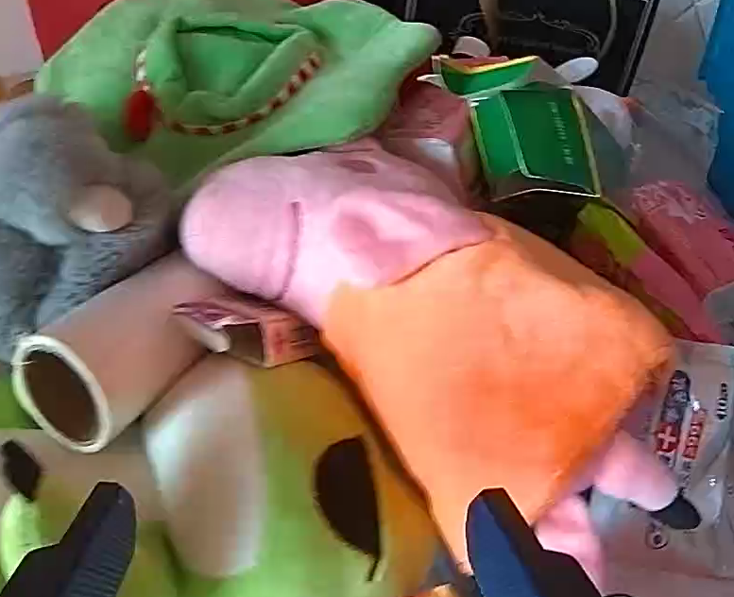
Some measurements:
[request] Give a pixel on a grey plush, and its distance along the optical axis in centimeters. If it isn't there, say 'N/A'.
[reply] 34,232, 18 cm
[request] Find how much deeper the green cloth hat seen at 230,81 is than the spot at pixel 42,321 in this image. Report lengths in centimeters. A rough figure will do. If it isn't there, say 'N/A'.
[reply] About 7 cm further away.
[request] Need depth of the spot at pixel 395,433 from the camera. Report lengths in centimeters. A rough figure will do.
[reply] 17 cm.
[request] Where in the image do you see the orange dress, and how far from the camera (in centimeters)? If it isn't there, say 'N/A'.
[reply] 448,309, 17 cm
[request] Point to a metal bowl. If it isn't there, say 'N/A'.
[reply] N/A
